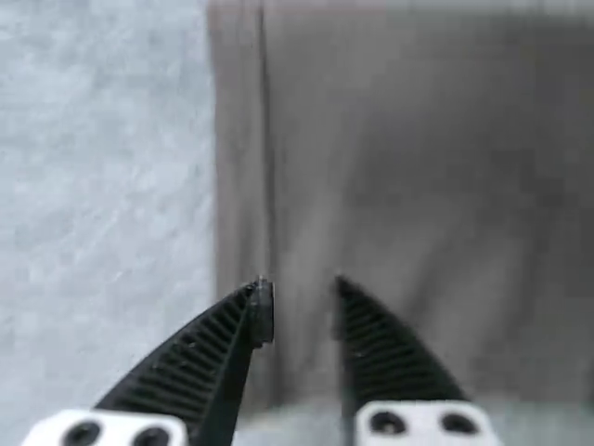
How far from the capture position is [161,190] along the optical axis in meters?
0.172

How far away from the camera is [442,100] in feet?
0.500

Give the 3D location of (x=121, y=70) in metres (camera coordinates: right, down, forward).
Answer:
(-0.063, -0.056, 0.160)

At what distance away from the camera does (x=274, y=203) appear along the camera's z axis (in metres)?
0.167

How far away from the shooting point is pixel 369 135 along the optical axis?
15.8cm

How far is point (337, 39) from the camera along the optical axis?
0.489 feet

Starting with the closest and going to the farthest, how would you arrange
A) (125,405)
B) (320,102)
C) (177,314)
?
(125,405), (320,102), (177,314)

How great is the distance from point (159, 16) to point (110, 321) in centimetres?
12.8

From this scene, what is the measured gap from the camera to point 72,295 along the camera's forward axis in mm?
185

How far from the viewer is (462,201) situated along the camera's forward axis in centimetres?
16.3

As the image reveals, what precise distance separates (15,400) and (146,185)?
0.422 ft

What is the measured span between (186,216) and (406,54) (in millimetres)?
104

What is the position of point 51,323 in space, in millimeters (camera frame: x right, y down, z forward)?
(-105, 47, 189)

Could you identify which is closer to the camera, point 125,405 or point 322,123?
point 125,405

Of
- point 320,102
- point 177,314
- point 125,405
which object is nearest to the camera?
point 125,405

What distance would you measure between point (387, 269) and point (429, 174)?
4.1 cm

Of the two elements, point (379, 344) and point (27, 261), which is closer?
point (379, 344)

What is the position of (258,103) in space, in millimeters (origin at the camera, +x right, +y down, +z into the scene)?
(-11, -43, 157)

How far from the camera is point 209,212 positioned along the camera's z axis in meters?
0.174

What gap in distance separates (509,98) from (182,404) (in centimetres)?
14.4

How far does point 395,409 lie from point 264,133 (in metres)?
0.111

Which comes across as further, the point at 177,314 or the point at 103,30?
the point at 177,314

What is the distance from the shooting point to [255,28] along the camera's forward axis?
0.153 m
